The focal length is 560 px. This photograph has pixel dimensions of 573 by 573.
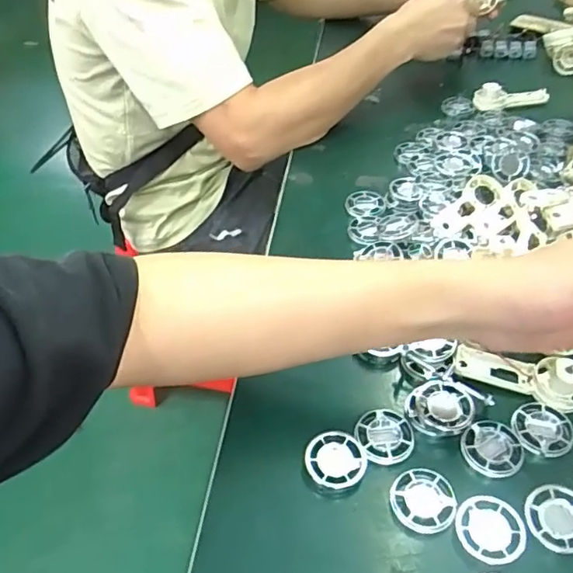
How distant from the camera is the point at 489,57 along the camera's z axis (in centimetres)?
82.1

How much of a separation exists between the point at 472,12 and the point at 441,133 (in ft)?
0.588

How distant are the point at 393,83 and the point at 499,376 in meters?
0.505

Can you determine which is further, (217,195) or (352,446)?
(217,195)

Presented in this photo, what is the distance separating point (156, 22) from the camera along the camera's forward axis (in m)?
0.610

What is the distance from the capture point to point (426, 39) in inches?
26.61

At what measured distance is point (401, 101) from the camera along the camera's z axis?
757 mm

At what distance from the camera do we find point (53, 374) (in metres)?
0.291

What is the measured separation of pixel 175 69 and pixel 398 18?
271 millimetres

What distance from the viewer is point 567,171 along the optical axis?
58.5 centimetres

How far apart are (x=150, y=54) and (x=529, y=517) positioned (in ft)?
1.890

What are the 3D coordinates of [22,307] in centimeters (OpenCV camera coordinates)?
(-12.6, 1.0, 27.0)

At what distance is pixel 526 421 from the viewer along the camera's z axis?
391 mm

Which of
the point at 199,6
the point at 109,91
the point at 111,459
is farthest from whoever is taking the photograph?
the point at 111,459

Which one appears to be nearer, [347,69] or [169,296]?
[169,296]

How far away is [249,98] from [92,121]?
307mm

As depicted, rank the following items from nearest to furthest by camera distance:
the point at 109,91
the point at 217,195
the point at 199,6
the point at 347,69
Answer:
the point at 199,6 < the point at 347,69 < the point at 109,91 < the point at 217,195

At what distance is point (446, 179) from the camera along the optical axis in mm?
569

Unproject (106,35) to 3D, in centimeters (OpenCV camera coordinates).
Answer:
(-20.9, -29.2, 65.6)

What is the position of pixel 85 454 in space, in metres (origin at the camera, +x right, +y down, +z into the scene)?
(-0.446, 0.374, 1.255)

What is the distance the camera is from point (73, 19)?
68.9 centimetres

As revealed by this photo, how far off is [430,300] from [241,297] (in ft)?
0.367

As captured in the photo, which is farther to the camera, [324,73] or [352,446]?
[324,73]
